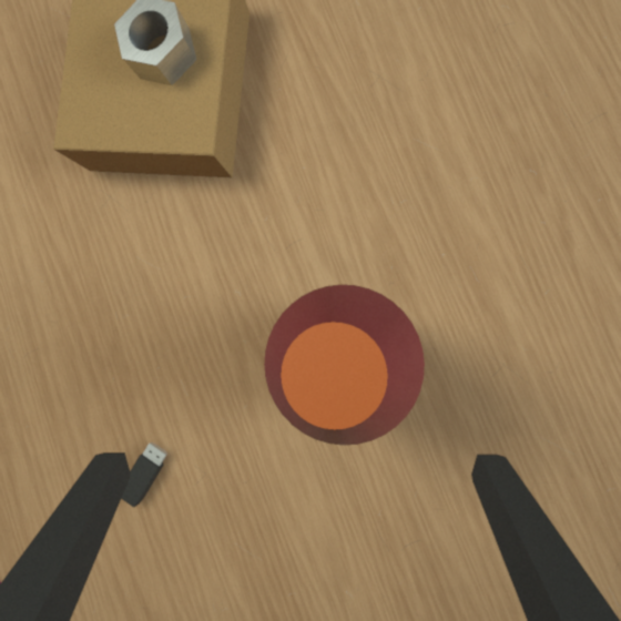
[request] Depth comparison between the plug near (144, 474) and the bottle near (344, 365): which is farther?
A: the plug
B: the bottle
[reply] A
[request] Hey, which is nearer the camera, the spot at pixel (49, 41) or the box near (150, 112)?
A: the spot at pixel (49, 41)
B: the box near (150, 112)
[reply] B
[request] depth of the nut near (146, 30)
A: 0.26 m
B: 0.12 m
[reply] A
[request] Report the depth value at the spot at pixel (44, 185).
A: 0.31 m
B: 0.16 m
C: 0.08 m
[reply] A
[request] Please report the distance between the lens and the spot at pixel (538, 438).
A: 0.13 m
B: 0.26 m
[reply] B
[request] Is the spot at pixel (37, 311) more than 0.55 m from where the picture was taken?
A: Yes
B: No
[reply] B
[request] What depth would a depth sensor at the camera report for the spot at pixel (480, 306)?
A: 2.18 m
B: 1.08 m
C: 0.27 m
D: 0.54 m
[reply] C
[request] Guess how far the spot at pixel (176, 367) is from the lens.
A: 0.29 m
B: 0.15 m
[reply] A
